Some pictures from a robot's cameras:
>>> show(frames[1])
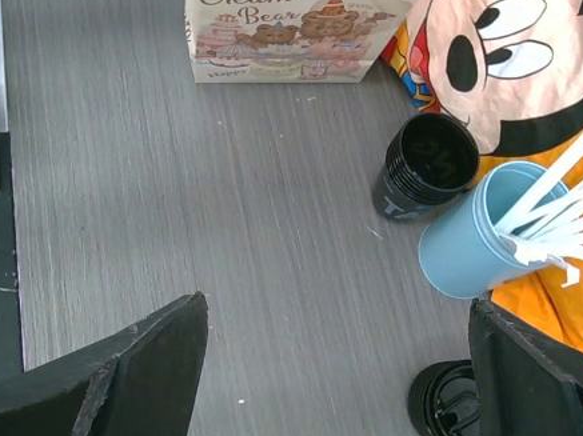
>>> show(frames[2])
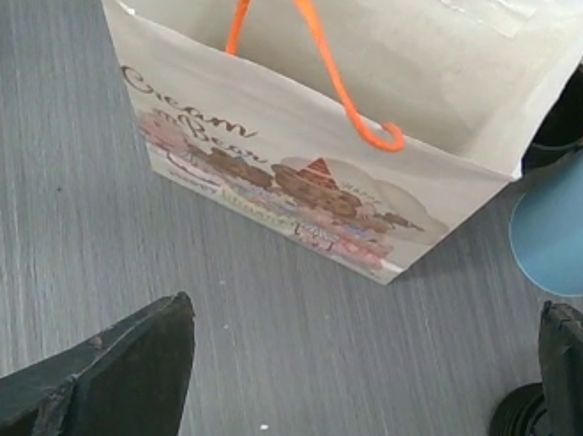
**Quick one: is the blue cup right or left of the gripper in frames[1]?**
Right

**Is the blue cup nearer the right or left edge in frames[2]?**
Right

